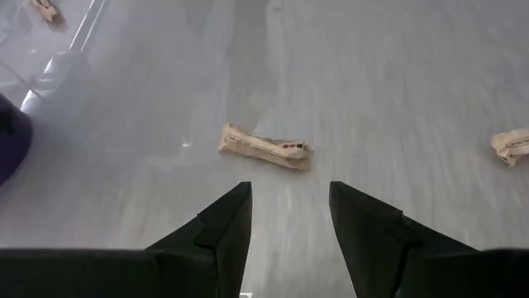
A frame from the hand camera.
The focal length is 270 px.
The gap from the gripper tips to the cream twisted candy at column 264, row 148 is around 0.093 metres.
